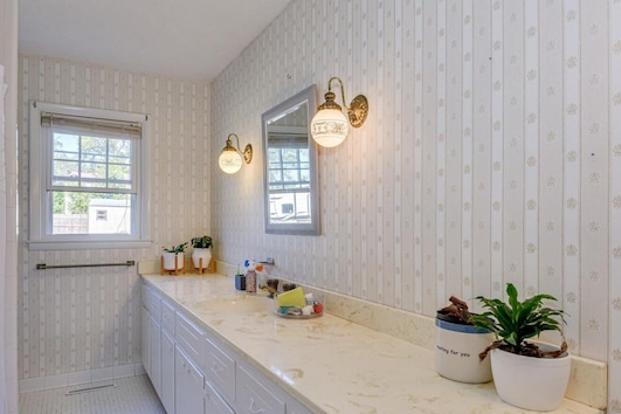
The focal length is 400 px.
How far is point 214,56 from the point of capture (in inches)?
123

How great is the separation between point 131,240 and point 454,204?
283 cm

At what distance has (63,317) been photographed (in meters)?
3.11

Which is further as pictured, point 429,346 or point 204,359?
point 204,359

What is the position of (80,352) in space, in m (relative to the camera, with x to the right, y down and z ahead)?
(-1.87, 1.18, 3.14)

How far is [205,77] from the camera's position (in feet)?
11.8

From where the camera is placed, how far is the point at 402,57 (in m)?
1.61

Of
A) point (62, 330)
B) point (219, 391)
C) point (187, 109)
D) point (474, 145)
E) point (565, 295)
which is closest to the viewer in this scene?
point (565, 295)

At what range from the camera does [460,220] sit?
1364 millimetres

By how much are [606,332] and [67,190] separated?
345cm

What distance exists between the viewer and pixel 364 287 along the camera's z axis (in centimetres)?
178

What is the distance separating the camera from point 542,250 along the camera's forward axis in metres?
1.13

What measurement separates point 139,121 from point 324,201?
7.11 ft

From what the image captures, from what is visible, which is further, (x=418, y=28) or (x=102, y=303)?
(x=102, y=303)

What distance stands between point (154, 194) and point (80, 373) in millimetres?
1569

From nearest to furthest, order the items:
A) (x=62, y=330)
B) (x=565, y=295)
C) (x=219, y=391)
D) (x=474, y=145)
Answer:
(x=565, y=295)
(x=474, y=145)
(x=219, y=391)
(x=62, y=330)

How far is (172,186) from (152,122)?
579mm

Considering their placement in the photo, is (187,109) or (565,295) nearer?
(565,295)

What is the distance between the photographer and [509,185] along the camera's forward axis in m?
1.22

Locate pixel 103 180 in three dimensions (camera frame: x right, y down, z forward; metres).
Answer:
(-1.73, -0.22, 3.31)

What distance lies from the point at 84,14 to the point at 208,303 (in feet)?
6.32

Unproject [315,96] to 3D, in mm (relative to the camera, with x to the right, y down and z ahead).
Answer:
(21, -571, 2113)

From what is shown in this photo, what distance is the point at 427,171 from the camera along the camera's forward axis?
1.48 metres
